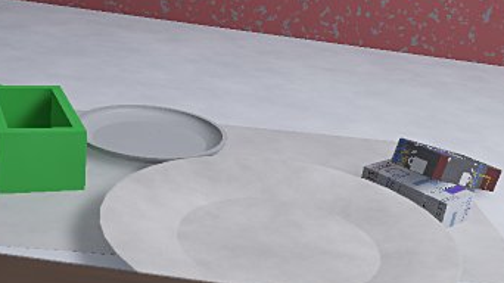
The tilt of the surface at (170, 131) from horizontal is 1°.
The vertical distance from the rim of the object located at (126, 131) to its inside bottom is 1.1 centimetres.
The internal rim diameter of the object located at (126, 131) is 13.6 centimetres.
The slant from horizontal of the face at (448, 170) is 90°.
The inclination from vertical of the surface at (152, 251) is 74°.
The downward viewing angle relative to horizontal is 20°.
